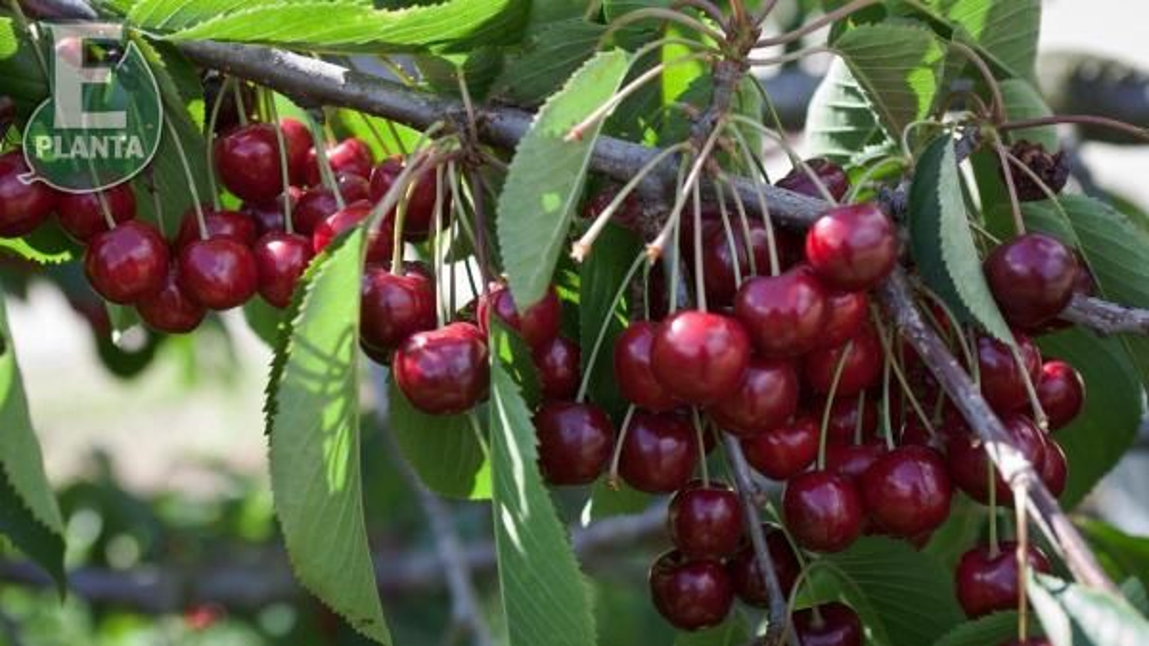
Which one is less deep in the scene, the surface at 1096,232 or the green leaf at 552,177?

The green leaf at 552,177.

The cherry at 992,577 — depth? Roughly is fine.

Roughly 24 inches.

Not the pixel distance, the real one: how far is the green leaf at 552,177 from the dark red cherry at 853,246? Roughly is fine.

Roughly 3 inches.

Need depth of the surface at 650,418 from the camera. Roughly is fine.

Roughly 25 inches.

Estimate how far the surface at 650,418 lies from the cherry at 992,577 in the physical scene. Roughly is fine.

Roughly 4 inches.

